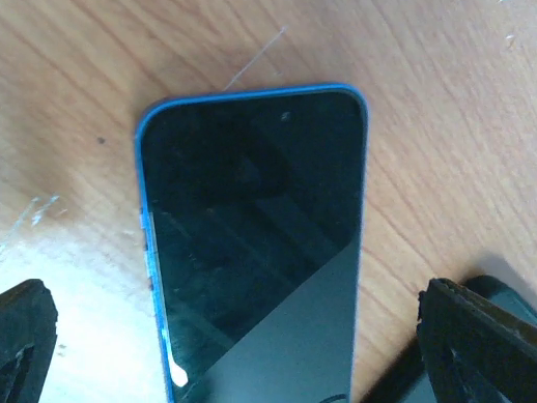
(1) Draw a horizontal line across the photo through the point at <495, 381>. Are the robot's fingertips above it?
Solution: yes
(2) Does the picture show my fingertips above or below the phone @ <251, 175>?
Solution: below
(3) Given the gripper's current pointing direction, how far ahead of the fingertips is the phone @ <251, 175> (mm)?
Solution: about 36 mm
